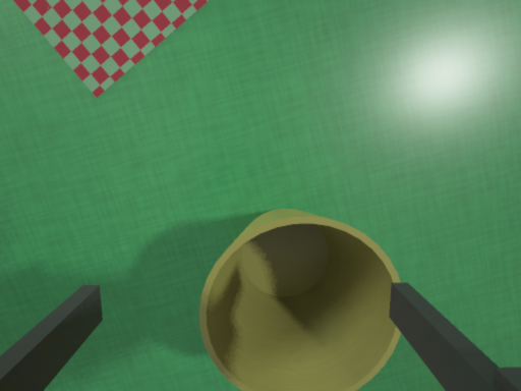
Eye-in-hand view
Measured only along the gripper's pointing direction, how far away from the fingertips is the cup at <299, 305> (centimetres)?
I'd say 8.9 centimetres.
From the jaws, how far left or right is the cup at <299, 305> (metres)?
Roughly 0.032 metres to the right.
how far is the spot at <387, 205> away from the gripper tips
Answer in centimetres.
Around 13.9 centimetres, I'd say.
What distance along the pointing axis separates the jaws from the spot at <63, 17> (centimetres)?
Roughly 10.2 centimetres ahead of the tips.
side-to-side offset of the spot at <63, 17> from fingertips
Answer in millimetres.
Roughly 109 millimetres to the left for the spot at <63, 17>.
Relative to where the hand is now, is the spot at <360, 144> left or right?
Looks like right.
